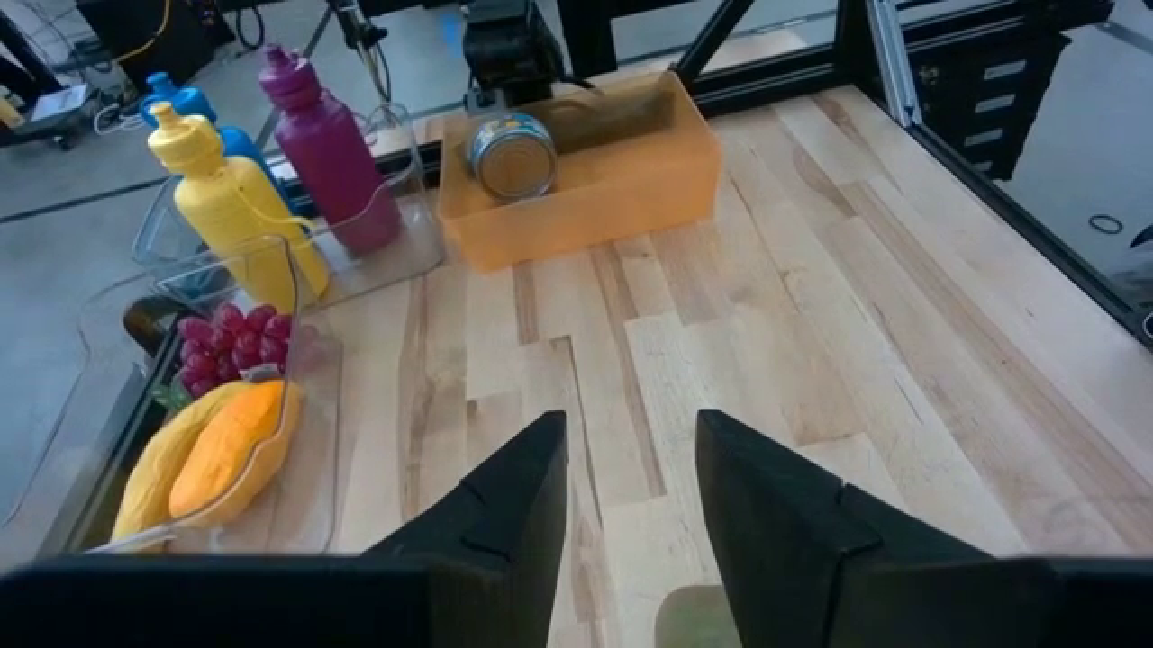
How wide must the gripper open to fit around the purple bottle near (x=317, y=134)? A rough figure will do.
Looks like 3in.
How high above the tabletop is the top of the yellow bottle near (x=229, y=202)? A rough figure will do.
Its top is 7in up.
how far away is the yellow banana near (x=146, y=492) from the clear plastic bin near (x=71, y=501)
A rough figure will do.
They're about 4in apart.
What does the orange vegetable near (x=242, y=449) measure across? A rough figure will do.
Somewhere near 2in.
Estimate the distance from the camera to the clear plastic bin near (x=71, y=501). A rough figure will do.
I'd estimate 17in.
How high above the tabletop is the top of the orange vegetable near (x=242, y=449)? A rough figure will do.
Its top is 2in up.
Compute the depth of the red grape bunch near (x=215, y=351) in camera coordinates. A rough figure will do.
About 19in.
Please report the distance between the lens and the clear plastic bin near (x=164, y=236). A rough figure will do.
The clear plastic bin near (x=164, y=236) sits about 21in away.
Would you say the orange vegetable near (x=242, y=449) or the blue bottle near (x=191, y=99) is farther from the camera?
My answer is the blue bottle.
